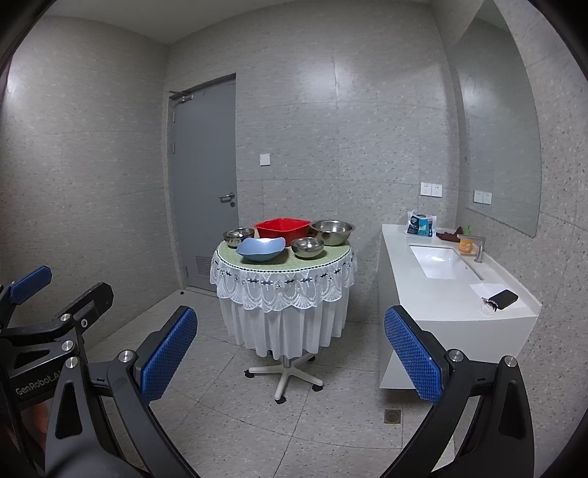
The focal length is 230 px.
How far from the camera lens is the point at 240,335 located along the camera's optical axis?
35.55 inches

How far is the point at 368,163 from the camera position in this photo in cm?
145.9

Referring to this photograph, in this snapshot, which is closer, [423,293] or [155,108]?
[423,293]

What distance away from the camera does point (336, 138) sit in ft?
4.854

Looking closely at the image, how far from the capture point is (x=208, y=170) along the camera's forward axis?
1945 mm

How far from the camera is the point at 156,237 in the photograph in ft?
6.852

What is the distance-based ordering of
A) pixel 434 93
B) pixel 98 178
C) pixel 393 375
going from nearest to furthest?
pixel 393 375
pixel 434 93
pixel 98 178

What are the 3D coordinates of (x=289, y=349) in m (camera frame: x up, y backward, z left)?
(-0.432, -0.842, -0.001)

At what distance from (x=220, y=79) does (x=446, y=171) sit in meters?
2.040

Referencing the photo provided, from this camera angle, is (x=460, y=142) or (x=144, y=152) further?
(x=144, y=152)

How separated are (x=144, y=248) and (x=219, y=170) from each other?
1080 mm

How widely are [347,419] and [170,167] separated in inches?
102.83

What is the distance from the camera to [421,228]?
51.45 inches

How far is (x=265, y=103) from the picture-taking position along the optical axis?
1.559 m

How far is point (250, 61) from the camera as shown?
4.843 feet

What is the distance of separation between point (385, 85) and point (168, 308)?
2.732 meters

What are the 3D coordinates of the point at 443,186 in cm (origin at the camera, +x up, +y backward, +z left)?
(39.6, -131.3, -109.2)
